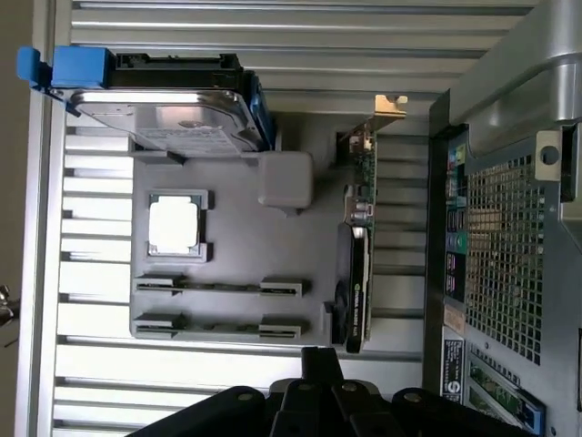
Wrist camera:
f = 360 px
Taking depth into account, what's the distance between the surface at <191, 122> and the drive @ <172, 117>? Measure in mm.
Roughly 12 mm.
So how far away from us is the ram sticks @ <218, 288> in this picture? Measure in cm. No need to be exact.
Maybe 31 cm.
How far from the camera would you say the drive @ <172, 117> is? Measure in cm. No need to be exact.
Close to 21 cm.
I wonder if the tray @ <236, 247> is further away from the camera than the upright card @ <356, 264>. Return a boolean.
True
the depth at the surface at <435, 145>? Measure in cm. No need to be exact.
Approximately 31 cm.
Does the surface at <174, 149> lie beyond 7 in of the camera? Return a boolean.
True
